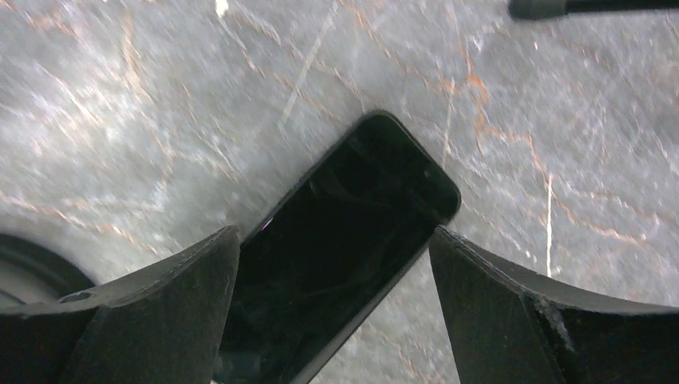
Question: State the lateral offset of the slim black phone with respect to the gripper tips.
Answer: 3 millimetres to the left

